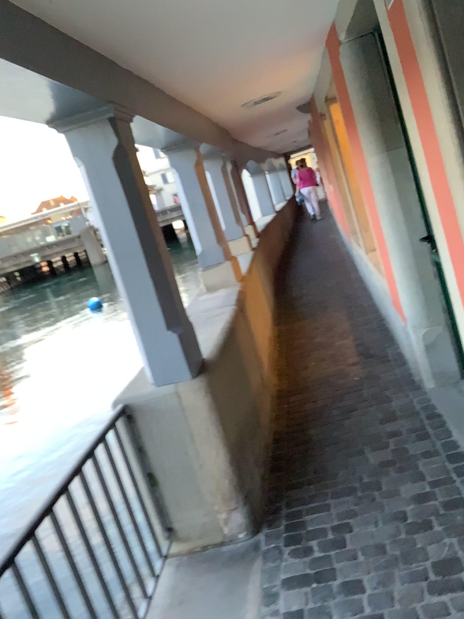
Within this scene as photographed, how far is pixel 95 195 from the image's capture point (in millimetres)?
2393

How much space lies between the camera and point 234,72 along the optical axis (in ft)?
11.2

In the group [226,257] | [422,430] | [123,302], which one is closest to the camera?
[123,302]

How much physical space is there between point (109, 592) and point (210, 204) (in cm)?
311

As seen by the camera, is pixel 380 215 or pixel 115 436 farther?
pixel 380 215

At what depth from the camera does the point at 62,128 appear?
2258 mm

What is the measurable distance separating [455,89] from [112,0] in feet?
3.25

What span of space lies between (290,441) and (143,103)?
1.96 m

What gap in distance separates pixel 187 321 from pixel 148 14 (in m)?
1.24

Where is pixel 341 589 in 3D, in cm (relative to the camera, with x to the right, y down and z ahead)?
(38, 98, 211)

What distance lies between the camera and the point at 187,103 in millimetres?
4011

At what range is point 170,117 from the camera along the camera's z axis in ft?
11.8

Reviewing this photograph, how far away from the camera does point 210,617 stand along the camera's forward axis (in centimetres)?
222

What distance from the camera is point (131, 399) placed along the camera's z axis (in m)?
2.55

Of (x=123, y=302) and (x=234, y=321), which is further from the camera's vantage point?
(x=234, y=321)

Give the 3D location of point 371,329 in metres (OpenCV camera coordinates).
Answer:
(1.11, 0.16, 4.74)

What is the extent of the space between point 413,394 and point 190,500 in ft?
4.92

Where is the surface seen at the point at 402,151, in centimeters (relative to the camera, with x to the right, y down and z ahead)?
(87, -81, 302)

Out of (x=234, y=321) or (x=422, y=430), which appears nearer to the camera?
(x=422, y=430)

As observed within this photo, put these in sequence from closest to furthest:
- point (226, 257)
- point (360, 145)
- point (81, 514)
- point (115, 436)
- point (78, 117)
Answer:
point (81, 514) → point (78, 117) → point (115, 436) → point (360, 145) → point (226, 257)

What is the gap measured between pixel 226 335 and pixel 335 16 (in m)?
1.67

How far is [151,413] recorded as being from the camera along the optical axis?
100 inches

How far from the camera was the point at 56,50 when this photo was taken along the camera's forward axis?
5.65ft
